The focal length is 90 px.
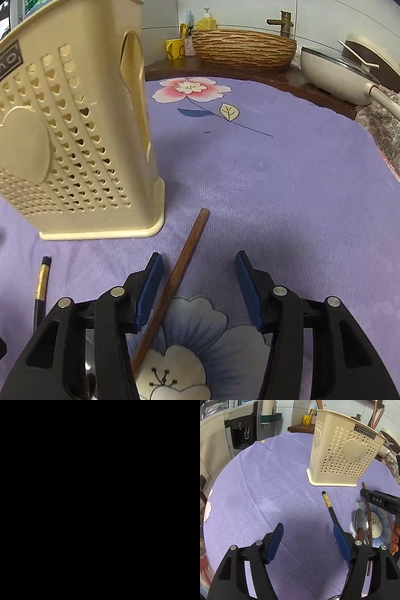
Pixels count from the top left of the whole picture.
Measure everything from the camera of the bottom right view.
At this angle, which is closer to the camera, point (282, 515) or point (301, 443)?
point (282, 515)

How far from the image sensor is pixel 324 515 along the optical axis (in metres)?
0.164

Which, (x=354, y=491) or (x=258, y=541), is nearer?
(x=258, y=541)

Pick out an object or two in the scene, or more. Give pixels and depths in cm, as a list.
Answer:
- spoon (360, 521): 14.5 cm
- black chopstick (329, 506): 17.1 cm

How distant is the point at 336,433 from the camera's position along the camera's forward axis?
0.353ft

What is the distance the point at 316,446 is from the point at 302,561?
192 mm

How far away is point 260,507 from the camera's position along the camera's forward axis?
161 mm

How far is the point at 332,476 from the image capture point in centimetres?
19.1

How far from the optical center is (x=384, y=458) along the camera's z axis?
18.64 inches

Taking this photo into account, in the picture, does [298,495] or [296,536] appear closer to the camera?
[296,536]

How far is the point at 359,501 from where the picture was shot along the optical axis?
19.1 centimetres

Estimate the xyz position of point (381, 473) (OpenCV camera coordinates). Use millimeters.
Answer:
(355, -117, 291)

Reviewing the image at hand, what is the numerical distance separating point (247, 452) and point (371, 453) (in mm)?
362

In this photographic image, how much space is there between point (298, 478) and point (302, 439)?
0.884 ft

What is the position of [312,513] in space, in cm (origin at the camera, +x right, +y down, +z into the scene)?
(2.1, 2.4, 16.4)

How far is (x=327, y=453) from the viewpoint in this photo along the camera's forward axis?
141mm

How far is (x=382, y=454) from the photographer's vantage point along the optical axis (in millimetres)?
441

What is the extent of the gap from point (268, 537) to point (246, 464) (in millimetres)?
236
